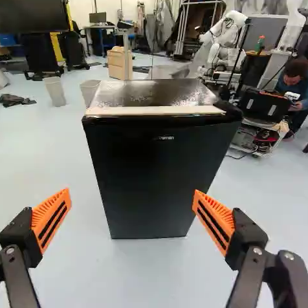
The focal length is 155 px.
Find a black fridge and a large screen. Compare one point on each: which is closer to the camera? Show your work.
Black fridge: pixel (155, 169), depth ~ 56.4 cm
Large screen: pixel (29, 13), depth ~ 288.2 cm
Depths: 56.4 < 288.2
Closer to the camera: black fridge
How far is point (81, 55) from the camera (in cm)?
450.0
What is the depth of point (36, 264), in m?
0.12
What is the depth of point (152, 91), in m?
0.62
